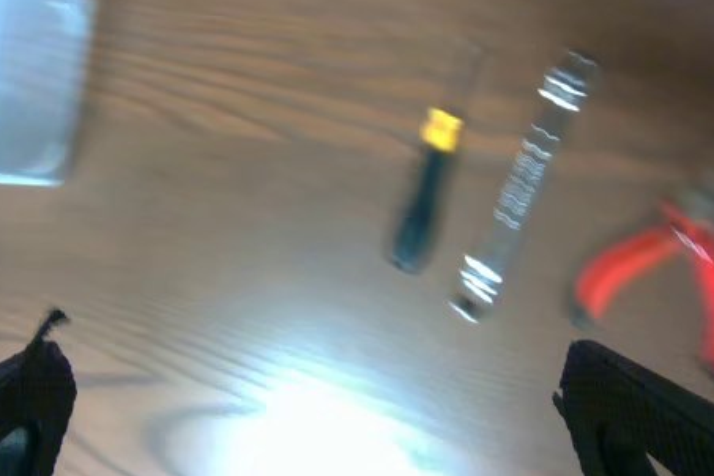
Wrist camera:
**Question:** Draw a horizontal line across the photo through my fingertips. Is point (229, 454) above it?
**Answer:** No.

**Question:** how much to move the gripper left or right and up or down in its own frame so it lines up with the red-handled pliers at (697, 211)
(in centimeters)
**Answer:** Shift 20.9 cm right and 5.1 cm down.

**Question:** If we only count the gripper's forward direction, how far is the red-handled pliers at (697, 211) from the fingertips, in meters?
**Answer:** About 0.178 m.

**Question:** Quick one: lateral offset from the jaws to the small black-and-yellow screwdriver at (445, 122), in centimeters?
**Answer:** Roughly 8.2 cm right.

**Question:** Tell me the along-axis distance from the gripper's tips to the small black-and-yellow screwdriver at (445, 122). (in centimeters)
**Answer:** Roughly 24.1 cm.

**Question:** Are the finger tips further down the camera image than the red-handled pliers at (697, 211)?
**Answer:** Yes.

